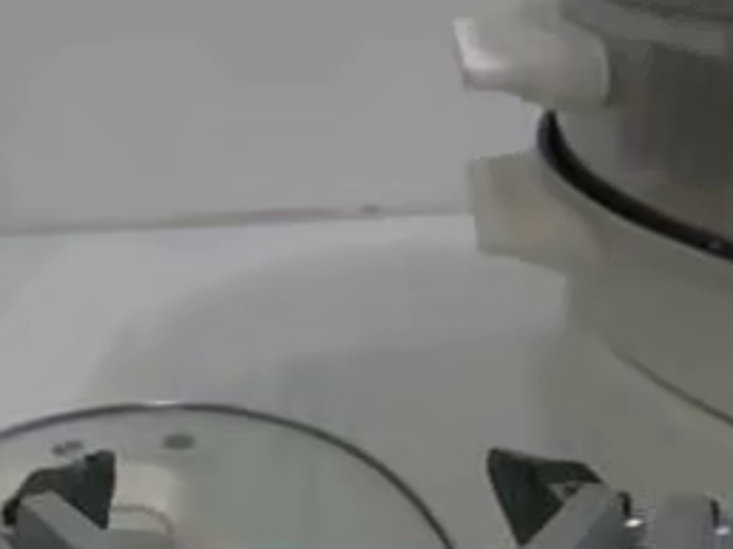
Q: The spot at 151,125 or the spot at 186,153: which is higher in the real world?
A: the spot at 151,125
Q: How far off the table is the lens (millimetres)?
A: ~272 millimeters
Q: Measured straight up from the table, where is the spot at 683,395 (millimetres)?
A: ~92 millimeters
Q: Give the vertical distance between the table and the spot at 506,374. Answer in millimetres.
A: ~0 millimeters
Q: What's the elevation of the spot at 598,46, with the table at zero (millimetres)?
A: ~198 millimeters
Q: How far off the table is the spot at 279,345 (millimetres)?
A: ~0 millimeters
